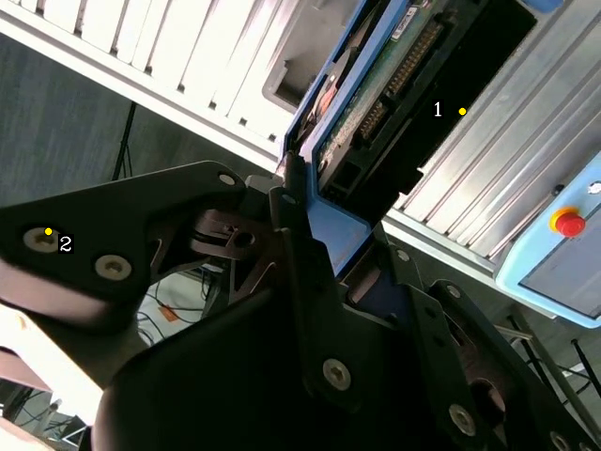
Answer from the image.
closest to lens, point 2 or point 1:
point 2
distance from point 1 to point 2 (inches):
4.6
